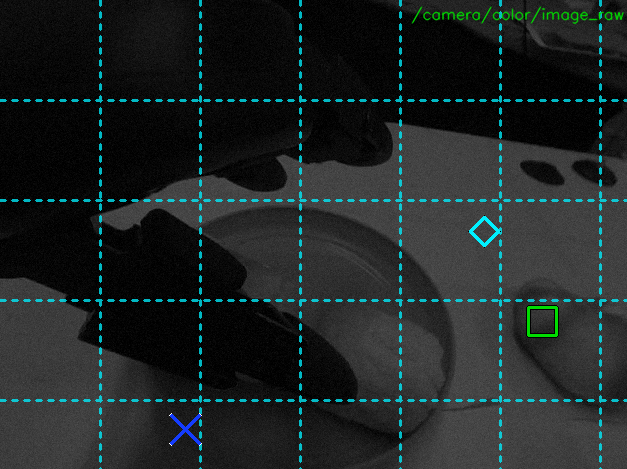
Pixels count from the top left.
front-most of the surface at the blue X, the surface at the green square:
the surface at the blue X
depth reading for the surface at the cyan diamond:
384 mm
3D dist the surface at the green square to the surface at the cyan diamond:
128 mm
